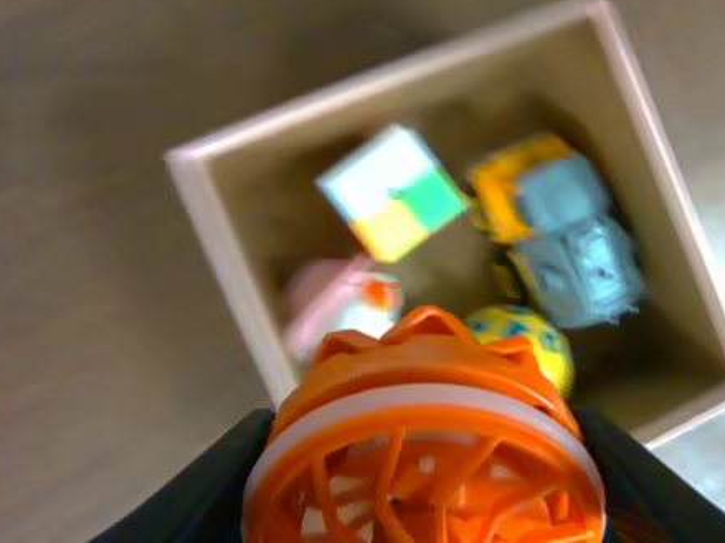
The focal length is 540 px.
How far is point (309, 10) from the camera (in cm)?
31.0
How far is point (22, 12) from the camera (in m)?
0.287
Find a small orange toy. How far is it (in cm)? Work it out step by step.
Location: (425, 451)
Edge pixels: (274, 424), (577, 424)
Span in the image = 577 − 274 = 303 px
Actual span ≈ 4.5 cm
Distance = focal length × actual span ÷ span in the image = 540 × 4.5 ÷ 303 = 8.0 cm
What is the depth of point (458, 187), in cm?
32.1
